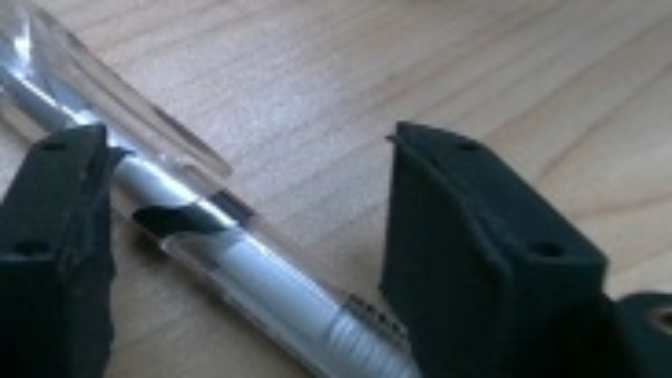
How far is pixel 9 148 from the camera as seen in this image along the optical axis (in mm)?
109

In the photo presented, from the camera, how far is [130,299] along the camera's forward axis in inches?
4.23

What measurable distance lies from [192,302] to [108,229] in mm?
26

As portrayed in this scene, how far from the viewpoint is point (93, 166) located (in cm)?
8.3

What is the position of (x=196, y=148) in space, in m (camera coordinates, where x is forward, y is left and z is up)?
(0.114, 0.020, 0.006)

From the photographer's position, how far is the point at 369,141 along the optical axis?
0.407ft

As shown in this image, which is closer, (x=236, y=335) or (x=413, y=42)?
(x=236, y=335)

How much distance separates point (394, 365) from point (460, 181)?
2.7cm

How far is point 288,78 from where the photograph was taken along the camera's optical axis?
12.6 centimetres

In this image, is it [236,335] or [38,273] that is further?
[236,335]

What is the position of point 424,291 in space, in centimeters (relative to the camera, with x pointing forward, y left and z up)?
(8.8, -0.9, -1.1)

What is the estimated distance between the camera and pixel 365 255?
117 mm

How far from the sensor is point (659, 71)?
5.45 inches

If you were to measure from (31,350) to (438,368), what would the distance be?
4.1cm

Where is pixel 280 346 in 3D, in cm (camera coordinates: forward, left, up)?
(10.9, 0.8, -2.1)

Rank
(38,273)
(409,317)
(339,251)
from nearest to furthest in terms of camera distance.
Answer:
(38,273)
(409,317)
(339,251)

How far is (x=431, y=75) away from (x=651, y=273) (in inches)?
1.65

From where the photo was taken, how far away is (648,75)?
138 millimetres

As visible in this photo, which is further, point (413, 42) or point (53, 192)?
point (413, 42)

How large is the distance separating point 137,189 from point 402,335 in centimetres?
3.6

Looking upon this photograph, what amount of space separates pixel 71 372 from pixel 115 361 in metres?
0.037

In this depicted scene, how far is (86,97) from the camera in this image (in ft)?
0.316

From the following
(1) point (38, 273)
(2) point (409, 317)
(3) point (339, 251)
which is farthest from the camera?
(3) point (339, 251)
